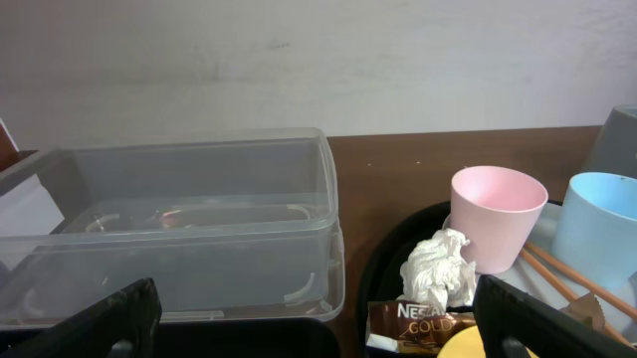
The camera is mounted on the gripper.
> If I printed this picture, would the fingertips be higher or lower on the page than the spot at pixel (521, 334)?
Higher.
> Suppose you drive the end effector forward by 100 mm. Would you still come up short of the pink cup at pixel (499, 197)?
Yes.
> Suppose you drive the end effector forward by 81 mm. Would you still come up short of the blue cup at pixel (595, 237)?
Yes.
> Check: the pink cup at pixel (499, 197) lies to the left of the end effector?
No.
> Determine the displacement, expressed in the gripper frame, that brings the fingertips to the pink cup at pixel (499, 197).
Right by 7.1 in, down by 3.3 in and forward by 8.3 in.
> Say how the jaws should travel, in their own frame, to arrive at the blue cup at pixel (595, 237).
Right by 9.3 in, down by 3.6 in and forward by 6.0 in.
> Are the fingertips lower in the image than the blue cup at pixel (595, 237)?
Yes.
